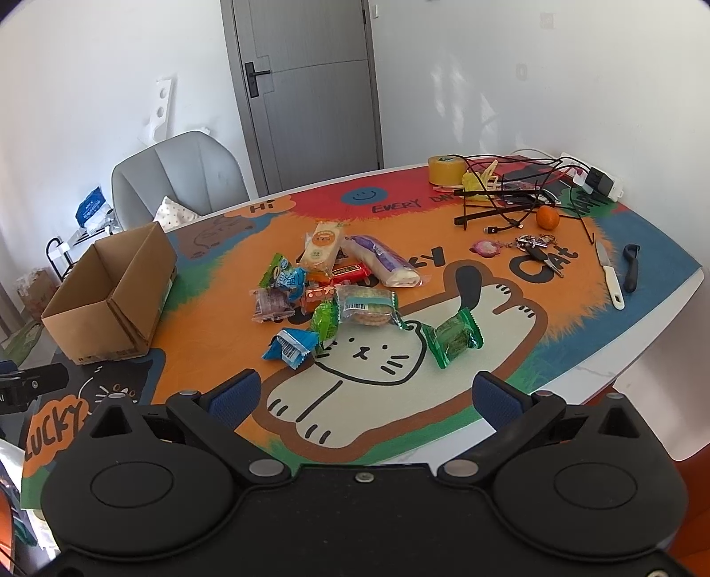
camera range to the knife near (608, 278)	39 cm
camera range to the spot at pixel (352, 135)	201 cm
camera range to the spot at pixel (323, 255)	41 cm
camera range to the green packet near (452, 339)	31 cm
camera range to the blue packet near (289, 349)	32 cm
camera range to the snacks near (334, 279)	41 cm
